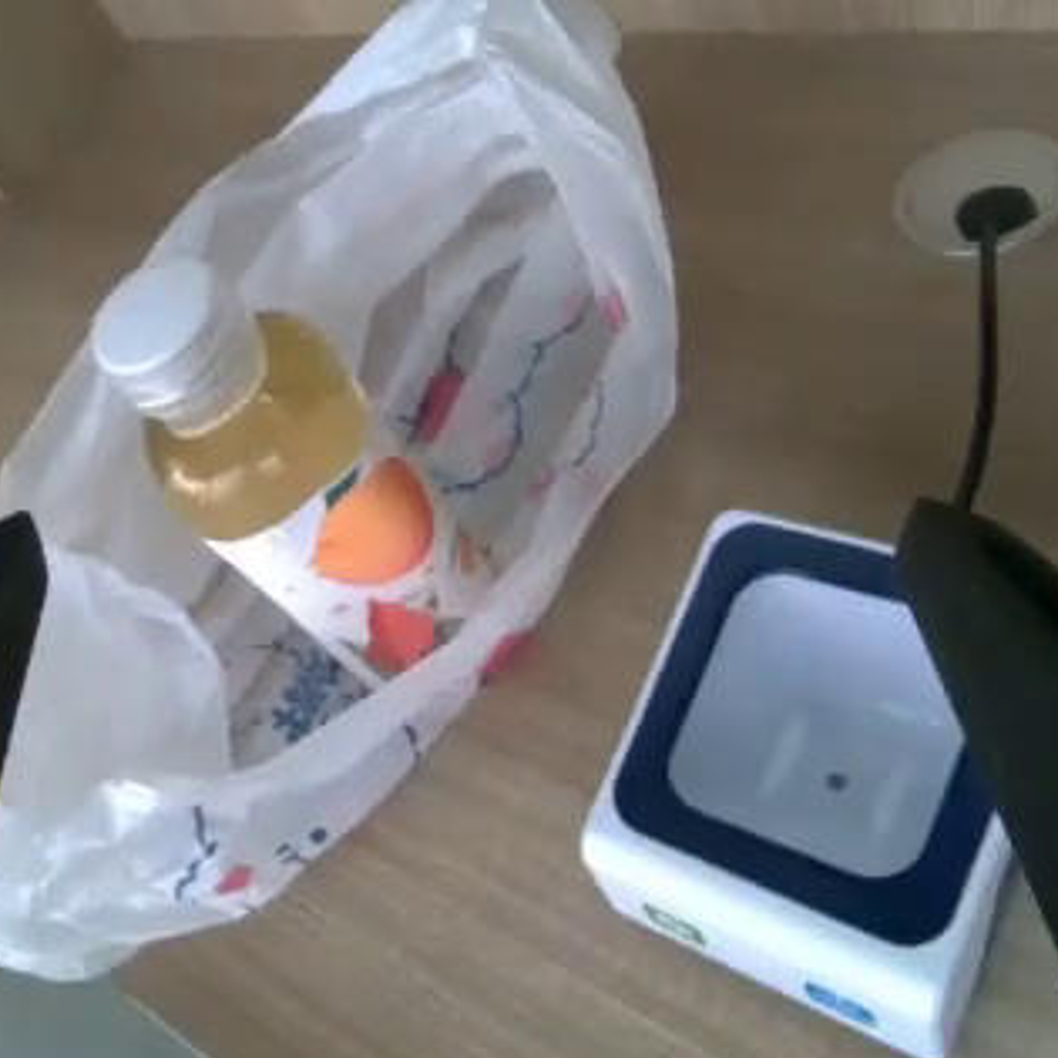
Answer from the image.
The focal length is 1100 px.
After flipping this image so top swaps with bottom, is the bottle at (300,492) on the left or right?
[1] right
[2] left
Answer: [2]
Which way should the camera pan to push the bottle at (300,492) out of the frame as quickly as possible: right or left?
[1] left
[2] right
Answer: [2]
